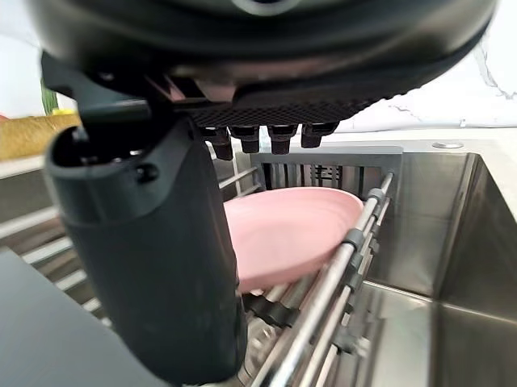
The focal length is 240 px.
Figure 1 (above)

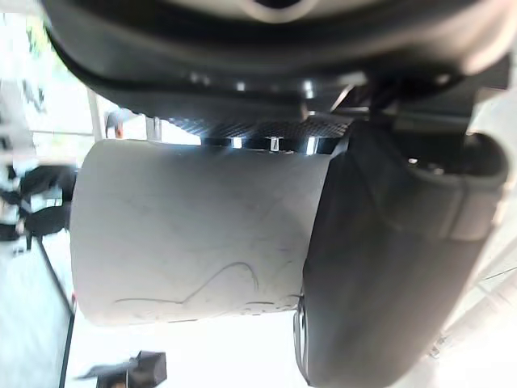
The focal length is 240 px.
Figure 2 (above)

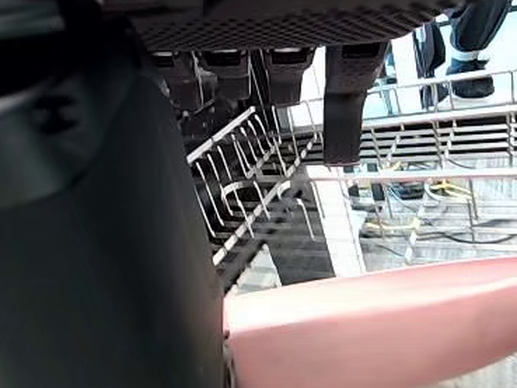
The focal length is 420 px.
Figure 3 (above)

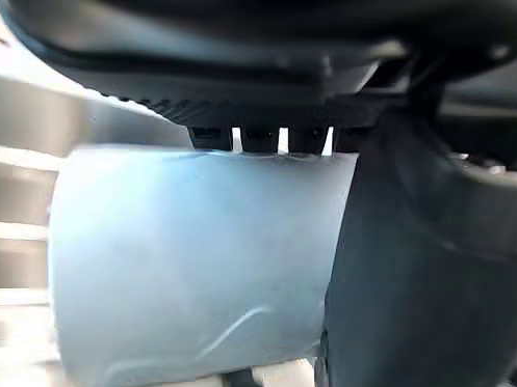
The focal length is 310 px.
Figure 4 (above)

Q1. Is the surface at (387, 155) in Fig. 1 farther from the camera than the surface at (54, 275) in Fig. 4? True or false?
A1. true

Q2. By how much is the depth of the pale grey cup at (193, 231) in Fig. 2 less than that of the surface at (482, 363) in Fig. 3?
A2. 0.044 meters

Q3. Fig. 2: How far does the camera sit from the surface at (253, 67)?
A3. 0.042 meters

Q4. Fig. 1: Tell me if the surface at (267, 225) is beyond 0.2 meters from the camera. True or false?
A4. true

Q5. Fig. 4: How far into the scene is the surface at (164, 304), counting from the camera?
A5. 0.071 meters

